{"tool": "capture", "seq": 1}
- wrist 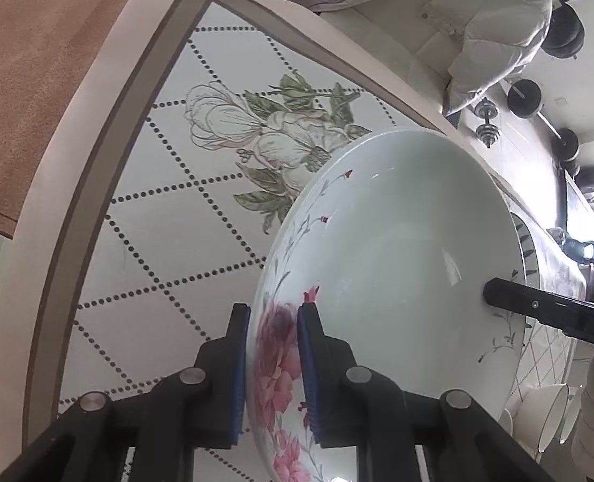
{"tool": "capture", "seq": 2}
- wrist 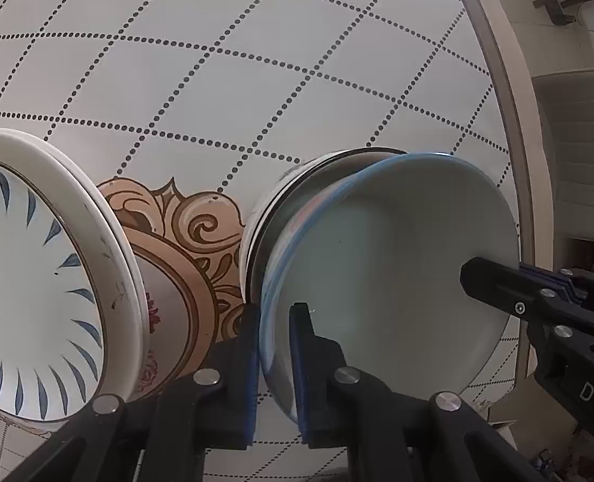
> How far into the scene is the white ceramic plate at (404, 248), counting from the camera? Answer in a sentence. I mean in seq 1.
That's 18.1 centimeters.
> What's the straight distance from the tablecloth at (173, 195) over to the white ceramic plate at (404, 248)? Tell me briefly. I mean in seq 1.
Looks like 14.0 centimeters.
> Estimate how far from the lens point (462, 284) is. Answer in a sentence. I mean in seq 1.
Its depth is about 19.5 centimeters.
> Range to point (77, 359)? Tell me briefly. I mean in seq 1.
About 15.6 centimeters.
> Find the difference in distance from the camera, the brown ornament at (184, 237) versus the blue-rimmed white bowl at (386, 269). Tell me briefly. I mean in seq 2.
About 3.0 centimeters.
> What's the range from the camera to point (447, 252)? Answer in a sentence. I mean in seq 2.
Point (447, 252) sits about 14.4 centimeters away.
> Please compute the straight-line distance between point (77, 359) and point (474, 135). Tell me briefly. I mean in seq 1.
Approximately 181.7 centimeters.
